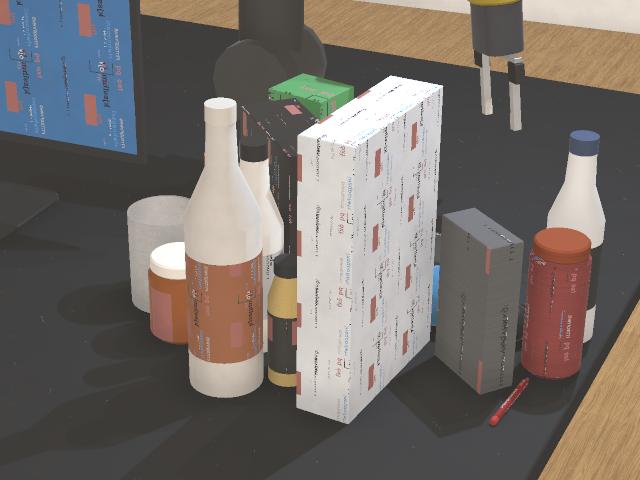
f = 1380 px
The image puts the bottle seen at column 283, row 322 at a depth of 4.5 feet.
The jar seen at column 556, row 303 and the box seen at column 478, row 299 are 0.3 feet apart.
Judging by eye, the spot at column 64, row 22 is 5.2 feet from the camera.
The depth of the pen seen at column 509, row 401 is 4.5 feet.
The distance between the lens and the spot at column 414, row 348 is 4.8 feet.
